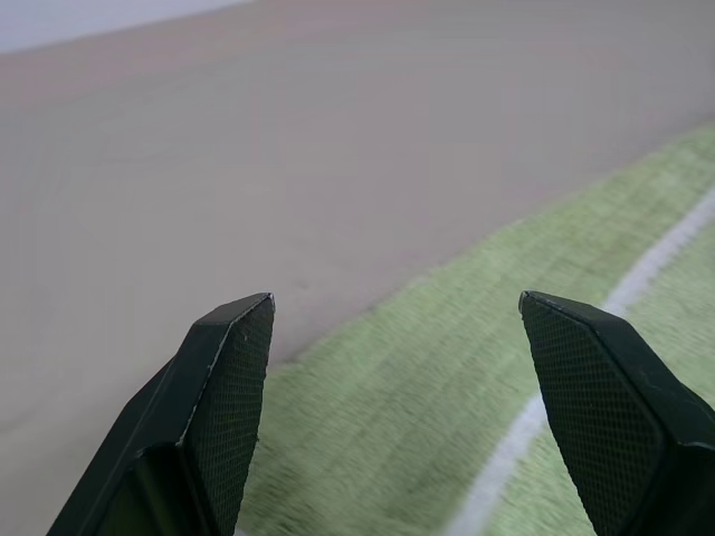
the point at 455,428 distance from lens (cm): 14.5
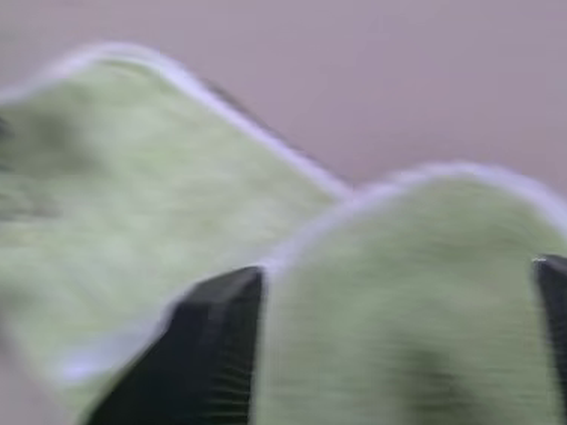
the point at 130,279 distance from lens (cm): 22.4
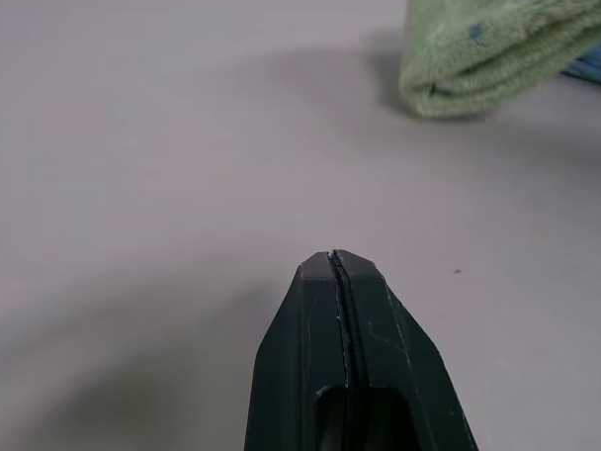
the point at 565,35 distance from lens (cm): 17.5
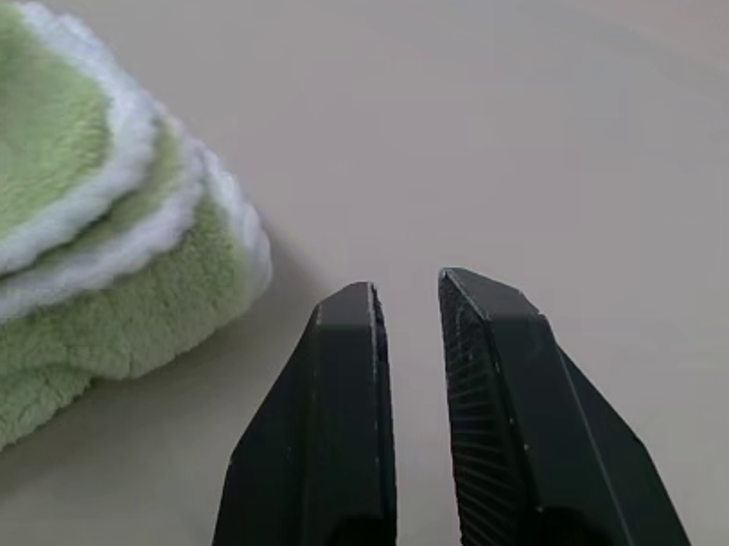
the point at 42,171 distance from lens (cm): 15.9
